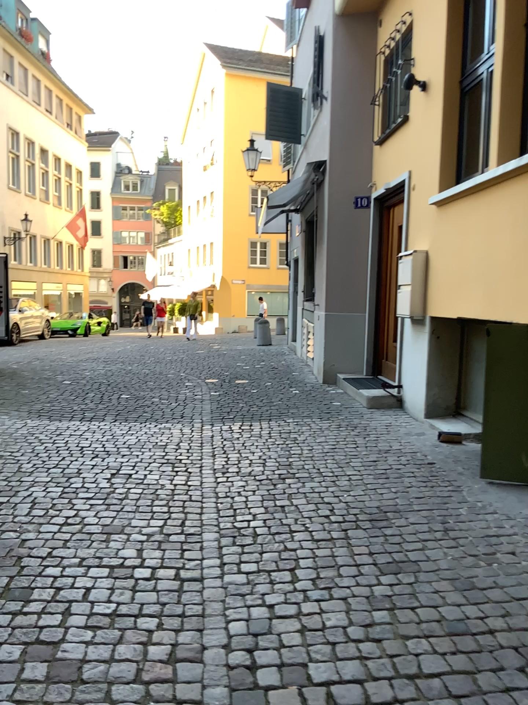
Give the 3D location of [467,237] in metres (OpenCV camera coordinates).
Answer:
(1.58, -0.83, 4.52)

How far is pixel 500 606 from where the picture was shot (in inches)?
92.9

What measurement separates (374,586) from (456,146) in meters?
3.48

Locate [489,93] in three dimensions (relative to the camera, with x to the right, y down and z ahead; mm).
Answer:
(1637, -1812, 4219)

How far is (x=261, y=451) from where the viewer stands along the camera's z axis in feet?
15.5

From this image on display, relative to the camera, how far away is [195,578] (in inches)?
103

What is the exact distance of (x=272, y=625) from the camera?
7.38ft

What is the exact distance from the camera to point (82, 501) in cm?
346

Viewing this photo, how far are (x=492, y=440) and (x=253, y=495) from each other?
5.31ft

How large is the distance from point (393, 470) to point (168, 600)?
2.18 meters

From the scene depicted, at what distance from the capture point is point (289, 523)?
3.24 m

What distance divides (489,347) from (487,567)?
163cm

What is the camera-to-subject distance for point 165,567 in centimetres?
270

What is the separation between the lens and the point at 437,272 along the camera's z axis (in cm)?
490

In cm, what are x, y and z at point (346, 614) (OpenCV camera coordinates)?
(33, 107, 231)

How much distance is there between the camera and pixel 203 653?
208 cm

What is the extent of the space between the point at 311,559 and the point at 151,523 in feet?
3.08

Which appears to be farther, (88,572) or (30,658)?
(88,572)

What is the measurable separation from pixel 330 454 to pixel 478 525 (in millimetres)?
1590
